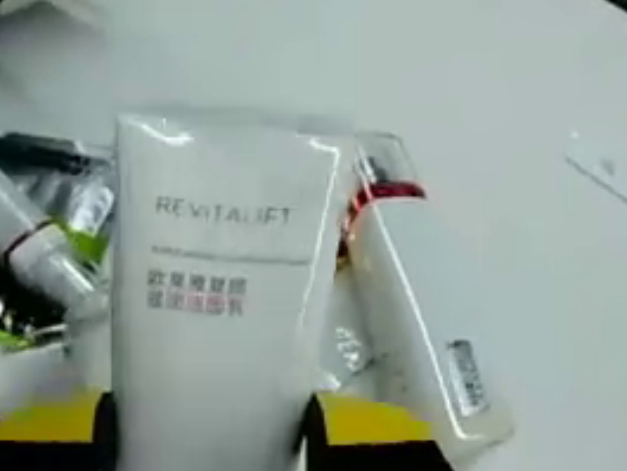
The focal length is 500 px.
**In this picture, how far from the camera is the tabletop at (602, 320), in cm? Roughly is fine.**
26 centimetres

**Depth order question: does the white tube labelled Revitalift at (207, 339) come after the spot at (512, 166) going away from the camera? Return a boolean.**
False

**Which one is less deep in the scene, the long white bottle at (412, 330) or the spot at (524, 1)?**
The long white bottle at (412, 330)

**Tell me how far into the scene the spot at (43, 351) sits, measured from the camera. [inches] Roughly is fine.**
7 inches

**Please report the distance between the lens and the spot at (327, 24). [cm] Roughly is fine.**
42 centimetres

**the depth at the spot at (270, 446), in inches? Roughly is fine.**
4 inches

